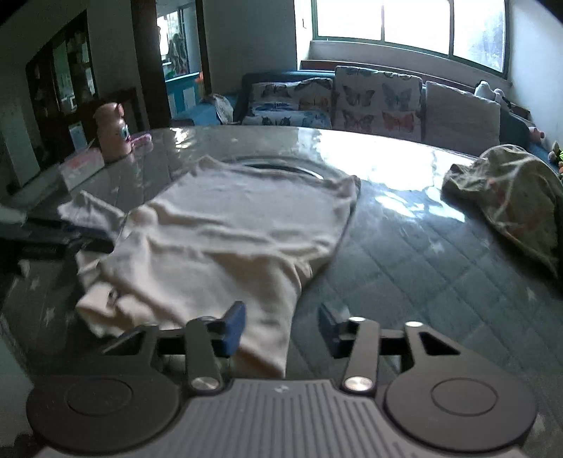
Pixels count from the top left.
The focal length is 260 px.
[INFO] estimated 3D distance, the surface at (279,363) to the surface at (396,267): 15.8 cm
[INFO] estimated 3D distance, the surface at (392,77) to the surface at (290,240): 170.5 cm
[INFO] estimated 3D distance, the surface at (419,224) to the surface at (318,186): 15.8 cm
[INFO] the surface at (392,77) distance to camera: 137.2 cm
